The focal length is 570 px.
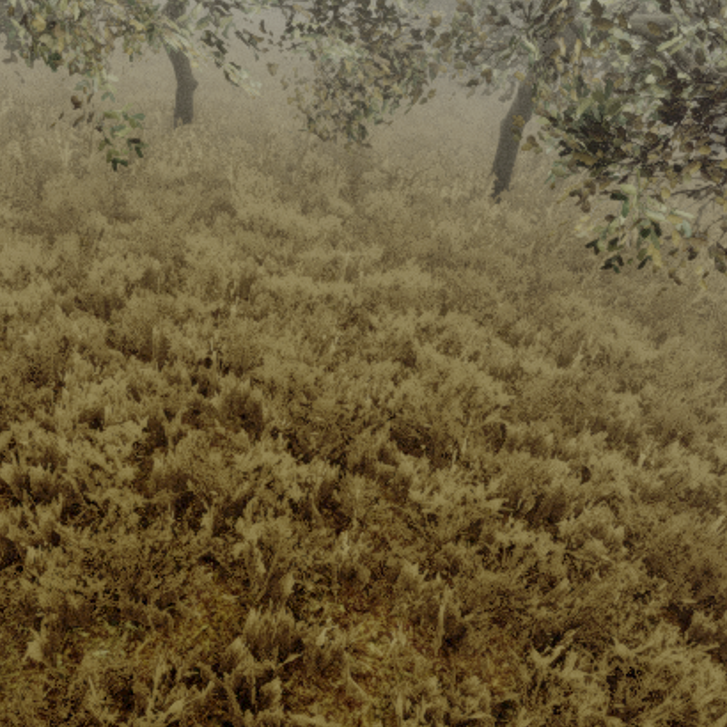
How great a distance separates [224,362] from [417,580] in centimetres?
271

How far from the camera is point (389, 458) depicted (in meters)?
4.77

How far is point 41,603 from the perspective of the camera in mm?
2734

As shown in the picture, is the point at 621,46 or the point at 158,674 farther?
the point at 621,46

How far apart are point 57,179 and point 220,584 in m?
7.42

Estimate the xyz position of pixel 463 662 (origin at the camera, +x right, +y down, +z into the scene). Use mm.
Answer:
(600, 1855, 3503)

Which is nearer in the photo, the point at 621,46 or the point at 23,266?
the point at 23,266

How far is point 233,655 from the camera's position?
9.75ft

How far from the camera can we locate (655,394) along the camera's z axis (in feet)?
20.1

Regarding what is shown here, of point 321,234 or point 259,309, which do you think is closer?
point 259,309

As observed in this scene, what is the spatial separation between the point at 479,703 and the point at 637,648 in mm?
892

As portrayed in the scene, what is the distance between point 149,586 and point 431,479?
218 centimetres

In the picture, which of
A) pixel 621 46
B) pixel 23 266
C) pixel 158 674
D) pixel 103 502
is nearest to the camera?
pixel 158 674

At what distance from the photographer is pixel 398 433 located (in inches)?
205

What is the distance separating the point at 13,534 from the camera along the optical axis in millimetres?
3026

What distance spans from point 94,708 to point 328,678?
135 cm

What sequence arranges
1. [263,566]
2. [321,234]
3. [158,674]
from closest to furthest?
[158,674] → [263,566] → [321,234]

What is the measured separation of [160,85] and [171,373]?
12.7 m

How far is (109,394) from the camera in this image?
4.30m

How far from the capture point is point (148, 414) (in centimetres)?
433

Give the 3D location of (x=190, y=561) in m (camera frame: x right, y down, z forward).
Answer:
(-1.07, 1.22, 3.29)

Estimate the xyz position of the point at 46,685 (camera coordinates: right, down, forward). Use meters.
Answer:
(-1.72, 1.75, 2.75)

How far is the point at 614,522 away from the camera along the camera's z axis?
454cm
